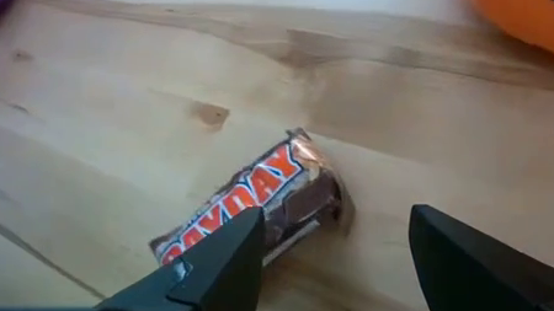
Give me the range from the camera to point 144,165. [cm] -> Looks like 18 centimeters.
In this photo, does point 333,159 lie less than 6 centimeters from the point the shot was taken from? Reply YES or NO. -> NO
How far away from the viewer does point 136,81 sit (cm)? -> Roughly 20 centimeters.
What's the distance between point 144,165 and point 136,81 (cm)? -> About 5 centimeters apart.
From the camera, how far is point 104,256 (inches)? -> Approximately 7 inches.
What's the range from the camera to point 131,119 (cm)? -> It's about 19 centimeters away.
